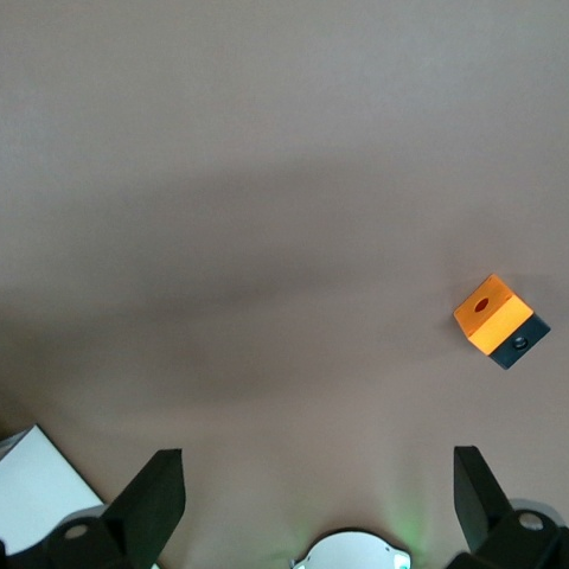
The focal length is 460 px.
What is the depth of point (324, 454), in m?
0.659
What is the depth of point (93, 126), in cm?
49.5
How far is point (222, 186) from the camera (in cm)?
52.1
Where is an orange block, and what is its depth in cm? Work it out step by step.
Position in the image: (492, 313)
Opposite edges: (468, 337), (513, 293)
Apparent size = sqrt((513 - 468)^2 + (337 - 293)^2) = 63 px
Real size ≈ 7.0 cm
Distance = focal length * real size / apparent size = 460 * 7.0 / 63 = 51.1 cm
